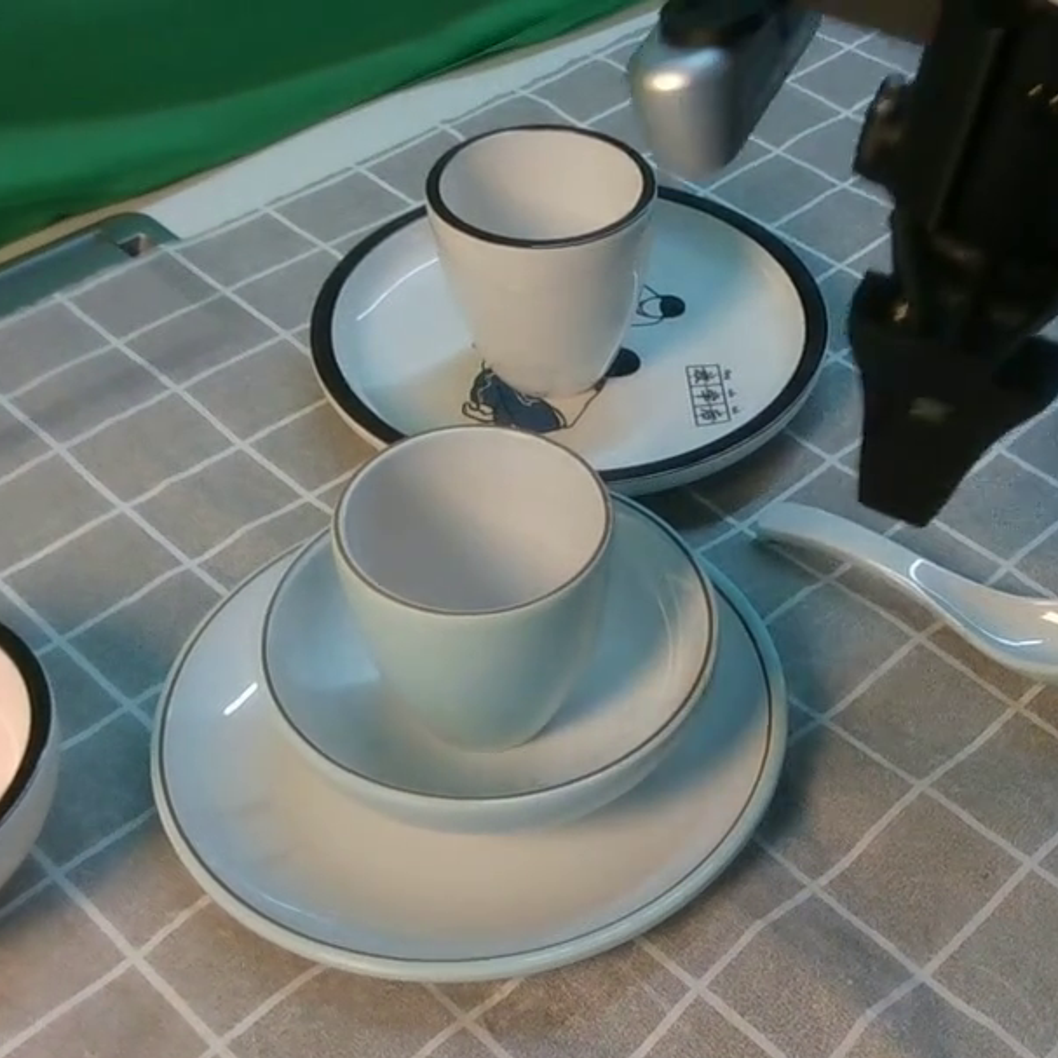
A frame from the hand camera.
| the cup located at (539,189) width, estimated (cm) | 6.8 |
| distance from the plate located at (717,363) to the cup located at (539,189) (cm) | 9.2 |
